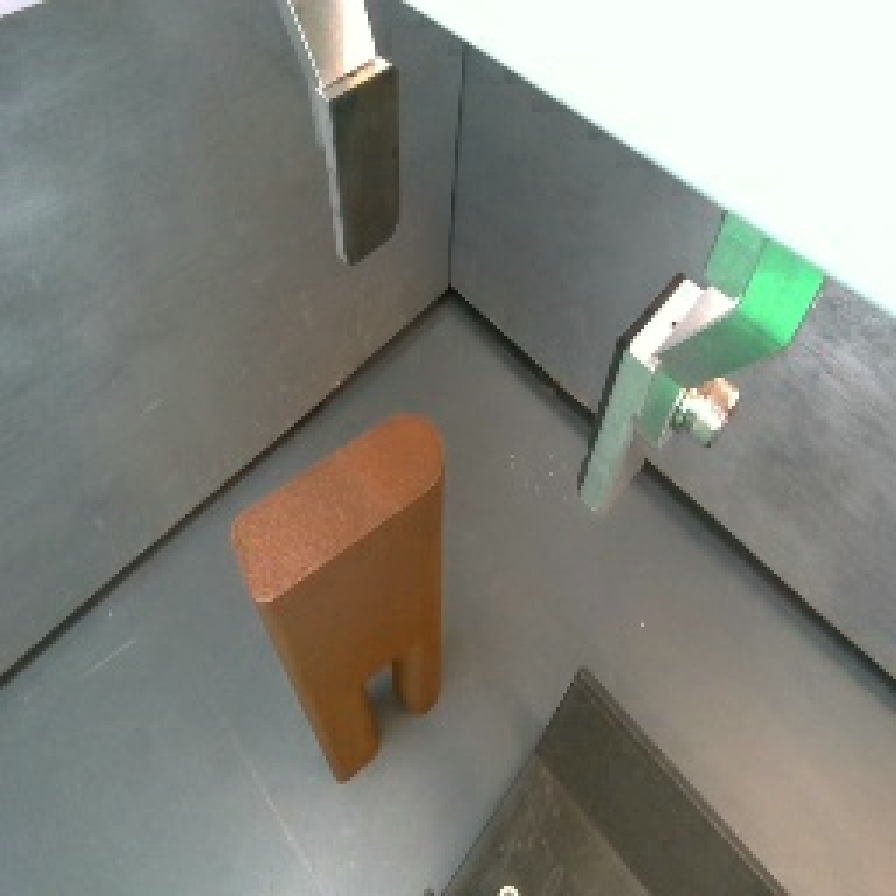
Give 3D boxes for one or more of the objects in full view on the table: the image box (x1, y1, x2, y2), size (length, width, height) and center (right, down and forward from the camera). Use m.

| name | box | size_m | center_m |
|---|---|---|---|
| brown wooden block | [231, 416, 444, 780] | [0.062, 0.026, 0.148] | [-0.031, 0.058, 0.217] |

